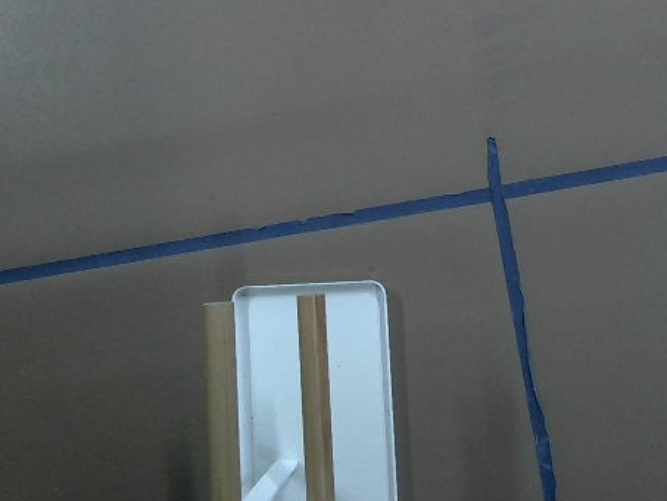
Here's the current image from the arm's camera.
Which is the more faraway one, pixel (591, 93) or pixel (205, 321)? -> pixel (591, 93)
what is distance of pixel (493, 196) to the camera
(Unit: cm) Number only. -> 45.3
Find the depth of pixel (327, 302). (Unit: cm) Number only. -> 47.1
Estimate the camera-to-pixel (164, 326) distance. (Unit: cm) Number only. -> 49.5
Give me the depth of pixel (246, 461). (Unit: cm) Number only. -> 47.9
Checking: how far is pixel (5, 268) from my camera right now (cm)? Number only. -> 51.8
